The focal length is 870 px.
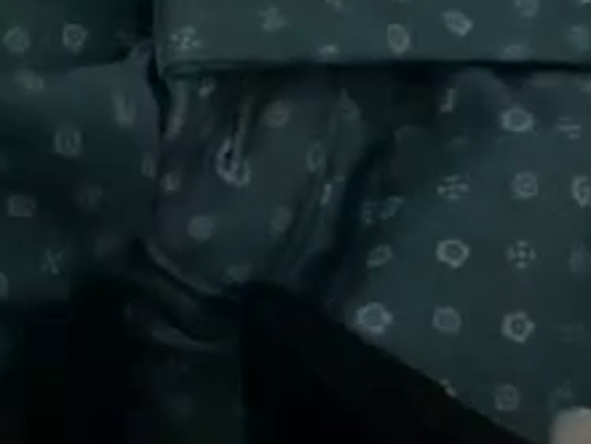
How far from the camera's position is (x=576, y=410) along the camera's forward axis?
0.117m

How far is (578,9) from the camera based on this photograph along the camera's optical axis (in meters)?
0.119

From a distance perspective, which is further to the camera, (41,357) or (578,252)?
(578,252)

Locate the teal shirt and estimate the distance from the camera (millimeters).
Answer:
(223, 204), 103 millimeters

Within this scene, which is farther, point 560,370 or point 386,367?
point 560,370

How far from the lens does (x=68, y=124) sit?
3.67 inches

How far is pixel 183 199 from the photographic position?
0.332 ft

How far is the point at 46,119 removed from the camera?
92 millimetres

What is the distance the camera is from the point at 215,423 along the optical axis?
10.1 cm

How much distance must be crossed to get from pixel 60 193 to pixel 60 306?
0.013 meters

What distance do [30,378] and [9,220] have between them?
25mm

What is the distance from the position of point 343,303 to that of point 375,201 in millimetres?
13

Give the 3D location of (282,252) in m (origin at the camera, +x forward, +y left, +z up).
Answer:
(0.106, 0.002, -0.004)

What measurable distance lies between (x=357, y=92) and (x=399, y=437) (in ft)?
0.169

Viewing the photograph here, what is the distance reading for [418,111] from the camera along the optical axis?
114 millimetres

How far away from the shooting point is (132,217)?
9.8 cm

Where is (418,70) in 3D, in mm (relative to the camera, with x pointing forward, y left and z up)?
(113, -15, 19)
